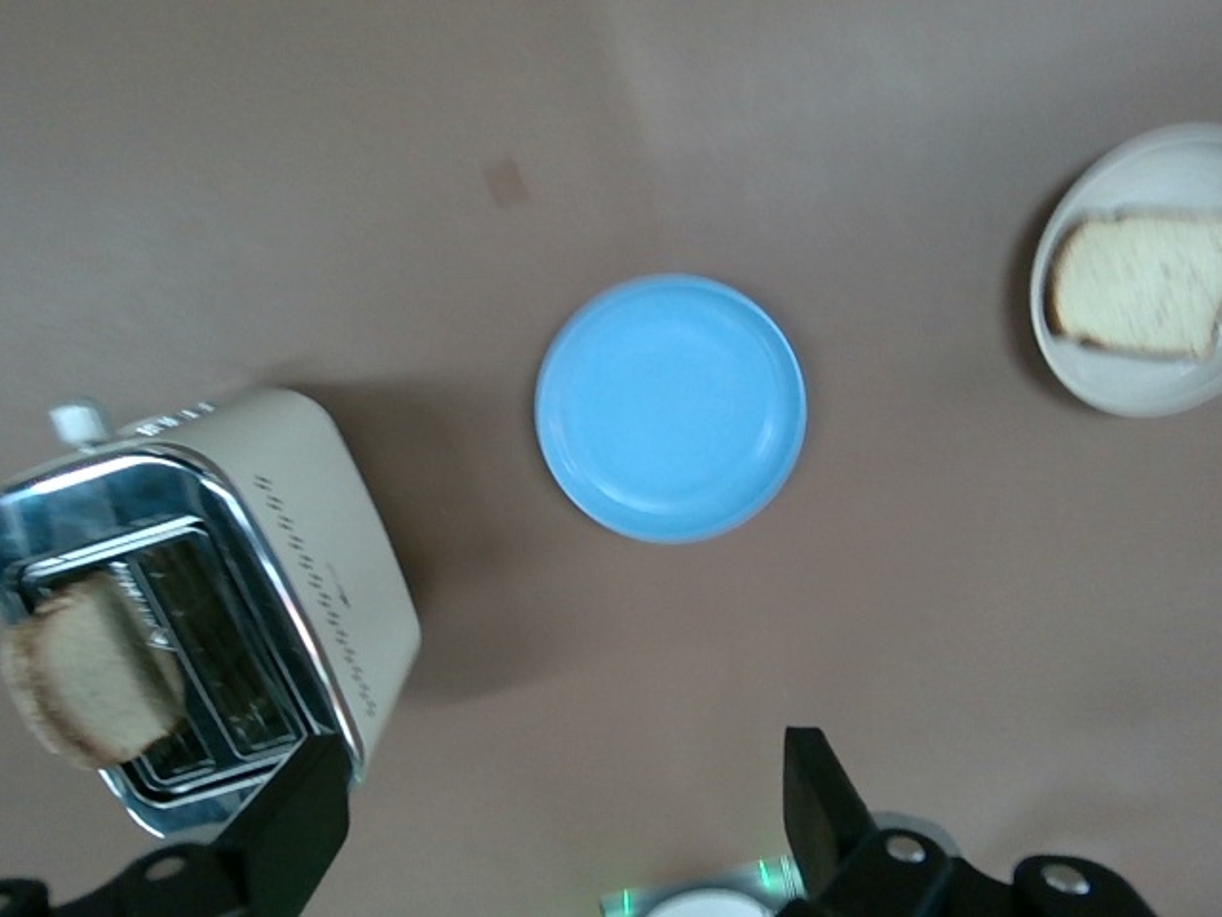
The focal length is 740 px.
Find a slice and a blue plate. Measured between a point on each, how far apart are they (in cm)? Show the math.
Slice: pixel (1135, 287), depth ~ 54.2 cm
Blue plate: pixel (673, 396), depth ~ 55.9 cm
Gap in the image plane ~ 35.0 cm
Depth gap = 55.9 - 54.2 = 1.7 cm
Distance = sqrt(gap in the image plane**2 + depth gap**2) = sqrt(35.0**2 + 1.7**2) = 35.0 cm
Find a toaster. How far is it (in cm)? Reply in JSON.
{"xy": [231, 520], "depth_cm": 39.3}
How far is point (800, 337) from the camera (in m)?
0.559
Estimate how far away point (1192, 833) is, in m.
0.705
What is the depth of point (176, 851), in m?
0.107
